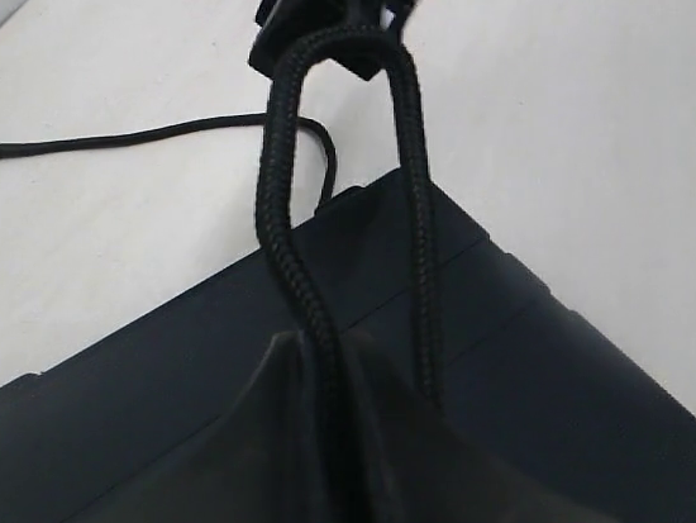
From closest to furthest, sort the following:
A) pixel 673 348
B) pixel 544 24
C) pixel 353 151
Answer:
pixel 673 348 → pixel 353 151 → pixel 544 24

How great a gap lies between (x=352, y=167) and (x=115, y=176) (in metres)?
0.159

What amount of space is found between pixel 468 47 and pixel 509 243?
0.639 feet

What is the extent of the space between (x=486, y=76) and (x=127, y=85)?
0.274 m

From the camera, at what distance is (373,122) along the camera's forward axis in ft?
1.477

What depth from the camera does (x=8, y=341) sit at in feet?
1.114

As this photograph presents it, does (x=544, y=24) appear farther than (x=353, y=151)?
Yes

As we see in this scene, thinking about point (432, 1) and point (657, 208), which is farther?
point (432, 1)

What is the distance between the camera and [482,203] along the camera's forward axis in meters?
0.412

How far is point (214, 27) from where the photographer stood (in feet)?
1.651

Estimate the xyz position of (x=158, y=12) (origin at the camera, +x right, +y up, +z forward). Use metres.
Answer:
(-0.158, 0.208, 0.511)

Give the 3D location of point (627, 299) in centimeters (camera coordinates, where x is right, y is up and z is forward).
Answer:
(16.3, -2.2, 37.6)

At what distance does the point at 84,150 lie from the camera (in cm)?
42.1

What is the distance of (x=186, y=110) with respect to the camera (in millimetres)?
447

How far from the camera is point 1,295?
1.164 feet

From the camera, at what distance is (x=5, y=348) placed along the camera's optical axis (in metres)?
0.337

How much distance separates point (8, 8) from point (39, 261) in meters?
0.248

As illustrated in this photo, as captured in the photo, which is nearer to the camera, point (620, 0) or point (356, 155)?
point (356, 155)

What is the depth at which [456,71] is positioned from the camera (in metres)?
0.485

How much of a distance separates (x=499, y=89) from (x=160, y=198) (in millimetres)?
265

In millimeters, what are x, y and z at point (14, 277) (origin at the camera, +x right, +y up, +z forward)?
(-196, -10, 362)

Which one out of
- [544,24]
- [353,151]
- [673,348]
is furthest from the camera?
[544,24]

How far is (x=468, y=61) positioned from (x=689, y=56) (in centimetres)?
17.7
